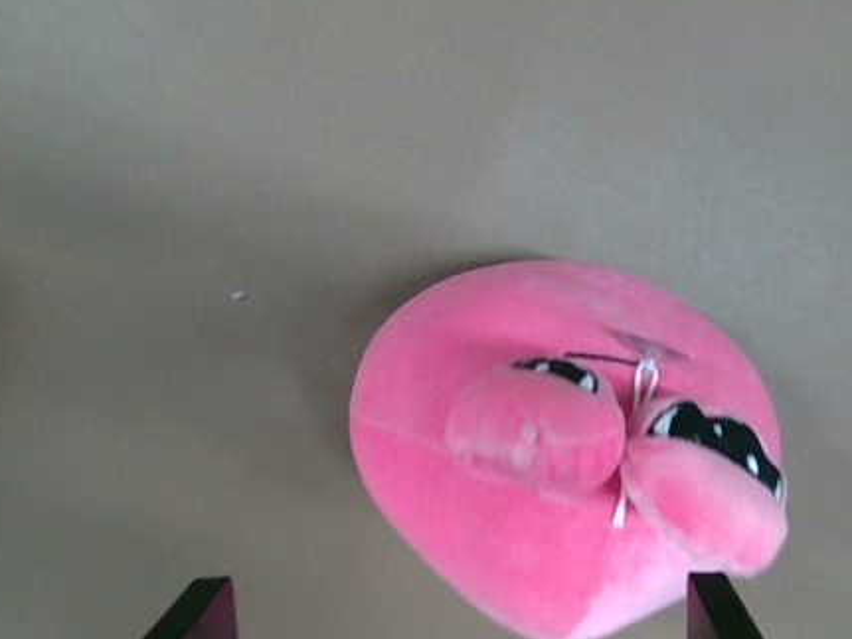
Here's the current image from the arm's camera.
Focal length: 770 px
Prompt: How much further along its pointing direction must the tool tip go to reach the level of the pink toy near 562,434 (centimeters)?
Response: about 5.5 cm

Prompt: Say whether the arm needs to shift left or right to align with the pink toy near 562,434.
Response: right

